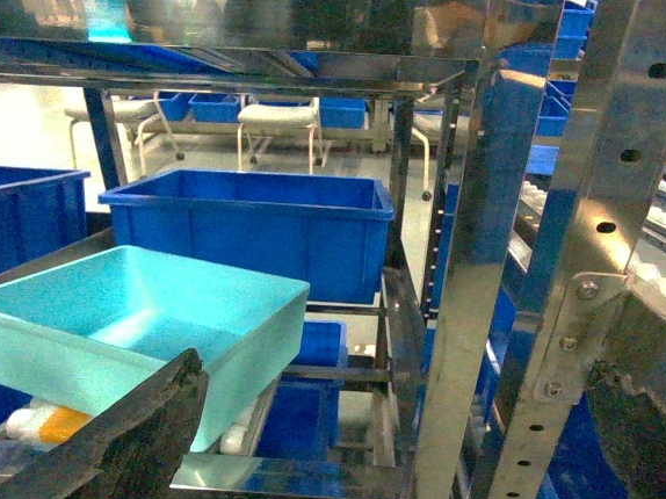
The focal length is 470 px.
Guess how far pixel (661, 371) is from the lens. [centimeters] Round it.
29
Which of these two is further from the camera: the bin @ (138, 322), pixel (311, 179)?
pixel (311, 179)
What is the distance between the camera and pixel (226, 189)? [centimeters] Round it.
111
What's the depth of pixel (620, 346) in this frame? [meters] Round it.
0.33
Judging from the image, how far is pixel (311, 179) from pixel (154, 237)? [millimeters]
417
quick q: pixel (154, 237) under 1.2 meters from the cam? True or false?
true
